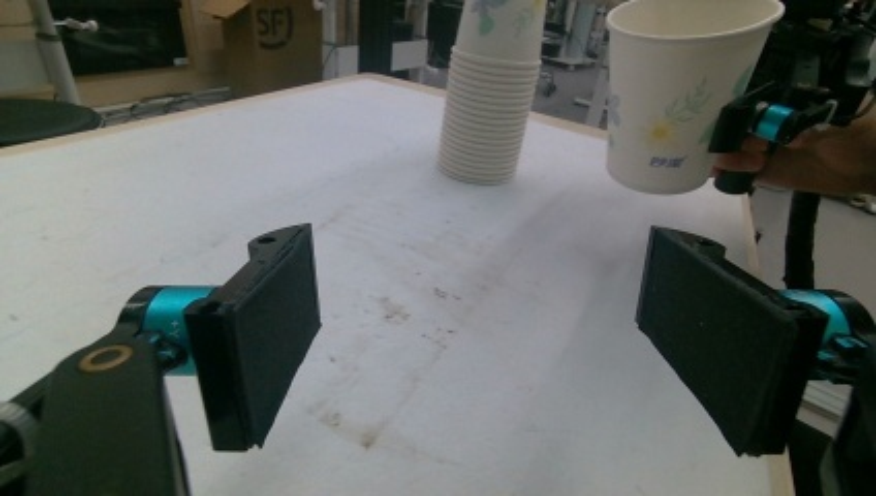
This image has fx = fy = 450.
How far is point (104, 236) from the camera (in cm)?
26.2
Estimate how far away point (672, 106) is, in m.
0.203
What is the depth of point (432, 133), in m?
0.483
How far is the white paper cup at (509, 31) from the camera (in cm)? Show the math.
Physical span ≈ 6.1 cm
Opposite edges: (459, 31), (542, 31)
Span in the image = 542 - 459 = 83 px
Depth = focal length × physical span / span in the image = 450 × 6.1 / 83 = 33.1 cm
